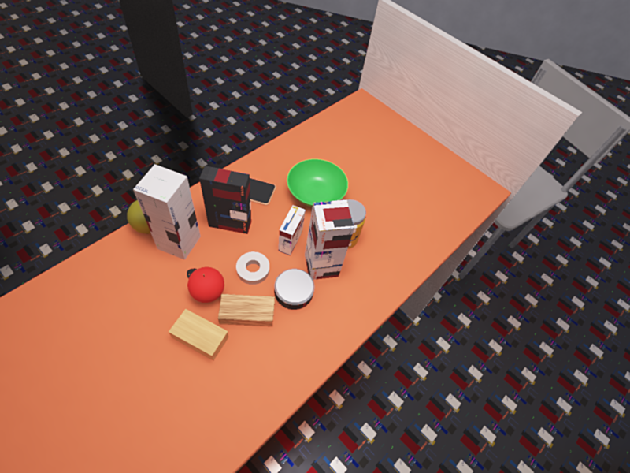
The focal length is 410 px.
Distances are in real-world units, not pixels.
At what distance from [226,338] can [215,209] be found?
0.280 metres

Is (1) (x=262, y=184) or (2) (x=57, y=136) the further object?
(2) (x=57, y=136)

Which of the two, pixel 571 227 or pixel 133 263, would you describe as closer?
pixel 133 263

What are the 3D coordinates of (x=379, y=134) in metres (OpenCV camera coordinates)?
(0.188, -0.299, 1.200)

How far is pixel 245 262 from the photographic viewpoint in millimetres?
898

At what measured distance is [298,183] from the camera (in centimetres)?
104.9

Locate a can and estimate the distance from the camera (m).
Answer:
[294,288], 0.857 m

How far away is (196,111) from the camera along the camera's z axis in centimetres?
249.3

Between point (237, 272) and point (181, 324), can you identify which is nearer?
point (181, 324)

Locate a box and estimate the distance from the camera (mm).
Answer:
(328, 238), 776 mm

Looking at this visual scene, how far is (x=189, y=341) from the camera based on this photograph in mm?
775

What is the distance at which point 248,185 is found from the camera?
2.793 feet

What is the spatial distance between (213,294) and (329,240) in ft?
0.847

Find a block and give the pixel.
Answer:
[199,334]

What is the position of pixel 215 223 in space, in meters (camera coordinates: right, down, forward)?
(-0.230, -0.030, 0.943)

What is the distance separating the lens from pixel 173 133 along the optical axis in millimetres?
2371

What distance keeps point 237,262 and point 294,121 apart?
1.816 meters

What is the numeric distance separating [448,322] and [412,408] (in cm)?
44.2

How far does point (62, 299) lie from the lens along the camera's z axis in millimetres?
829

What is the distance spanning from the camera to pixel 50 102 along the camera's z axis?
240.7cm
